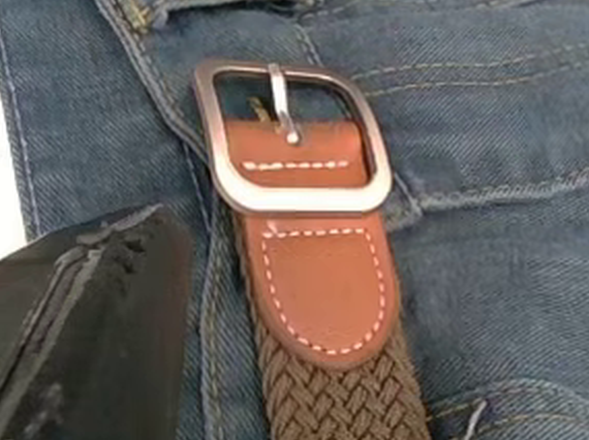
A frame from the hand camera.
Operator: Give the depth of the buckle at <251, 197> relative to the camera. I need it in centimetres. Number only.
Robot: 14.3
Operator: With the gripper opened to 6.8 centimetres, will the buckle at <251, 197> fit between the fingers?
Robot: Yes
